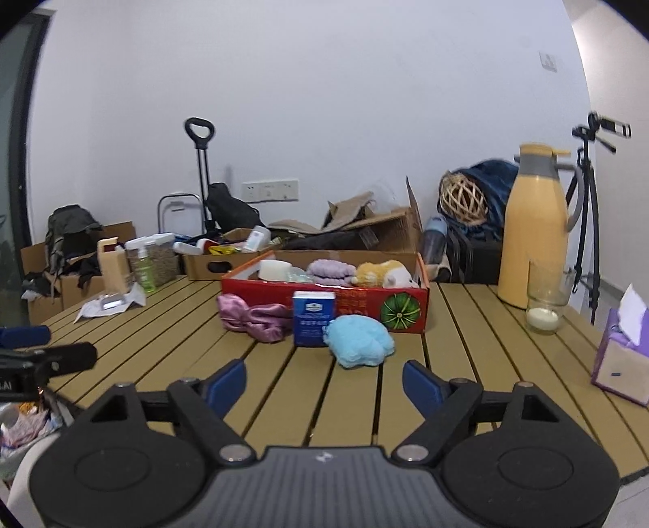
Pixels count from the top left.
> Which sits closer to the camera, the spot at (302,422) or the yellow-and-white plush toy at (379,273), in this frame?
spot at (302,422)
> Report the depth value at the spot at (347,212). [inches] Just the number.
33.7
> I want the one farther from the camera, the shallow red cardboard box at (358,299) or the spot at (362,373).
shallow red cardboard box at (358,299)
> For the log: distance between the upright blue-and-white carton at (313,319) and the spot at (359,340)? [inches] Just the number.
2.8
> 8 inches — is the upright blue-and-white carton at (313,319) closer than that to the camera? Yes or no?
No
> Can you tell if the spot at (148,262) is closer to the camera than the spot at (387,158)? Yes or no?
Yes
